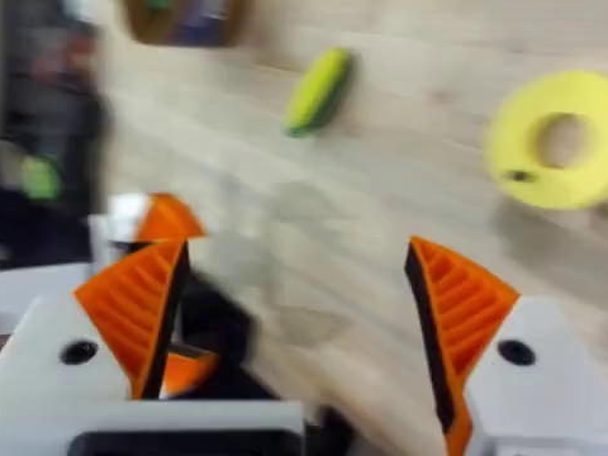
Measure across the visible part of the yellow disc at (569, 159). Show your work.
True size ≈ 8.8 cm
Edges: (569, 71), (569, 208)
Size in the image = 208 - 71 = 137 px
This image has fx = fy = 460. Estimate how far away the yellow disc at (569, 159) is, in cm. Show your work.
Depth = focal length × true size / size in the image = 460 × 8.8 / 137 = 29.5 cm
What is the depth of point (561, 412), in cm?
9.1
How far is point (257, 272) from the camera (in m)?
0.565
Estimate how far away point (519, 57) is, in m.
0.331
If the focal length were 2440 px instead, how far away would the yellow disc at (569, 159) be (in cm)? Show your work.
Depth = focal length × true size / size in the image = 2440 × 8.8 / 137 = 156.7 cm
